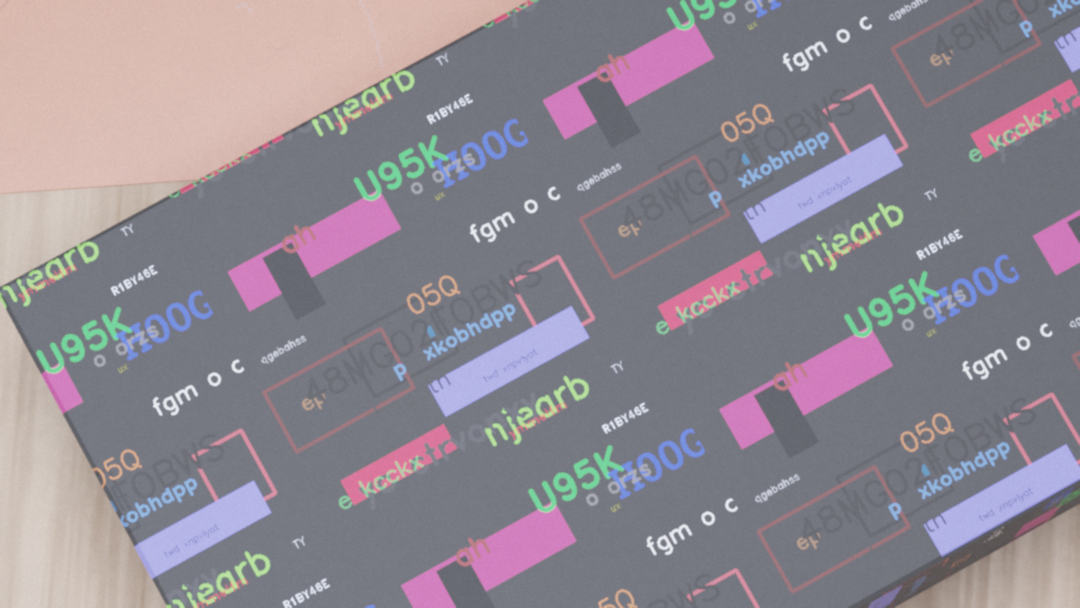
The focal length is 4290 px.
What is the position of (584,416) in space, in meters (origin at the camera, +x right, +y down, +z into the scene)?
(0.007, 0.019, 0.716)

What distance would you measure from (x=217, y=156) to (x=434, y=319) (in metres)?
0.075

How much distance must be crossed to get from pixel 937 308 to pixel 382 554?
102mm

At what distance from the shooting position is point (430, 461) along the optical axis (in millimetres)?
715

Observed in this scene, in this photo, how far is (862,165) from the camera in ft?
2.375

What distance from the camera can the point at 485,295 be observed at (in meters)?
0.720

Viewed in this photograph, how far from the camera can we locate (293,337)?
0.719 meters

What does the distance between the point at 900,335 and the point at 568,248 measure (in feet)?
0.189

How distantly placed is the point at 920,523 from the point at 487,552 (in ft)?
0.237

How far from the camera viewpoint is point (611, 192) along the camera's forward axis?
723 millimetres

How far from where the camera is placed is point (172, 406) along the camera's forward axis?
0.717m

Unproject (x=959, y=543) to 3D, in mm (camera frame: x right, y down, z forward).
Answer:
(70, 40, 712)

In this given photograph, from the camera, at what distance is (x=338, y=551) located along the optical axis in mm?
712

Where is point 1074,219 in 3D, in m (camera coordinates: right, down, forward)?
(0.090, -0.014, 0.722)

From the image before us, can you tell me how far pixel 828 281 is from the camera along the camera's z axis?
72.0 cm

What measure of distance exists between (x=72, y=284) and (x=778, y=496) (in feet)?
0.406

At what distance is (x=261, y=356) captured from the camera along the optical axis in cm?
71.8

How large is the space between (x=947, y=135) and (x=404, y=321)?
9.7 cm
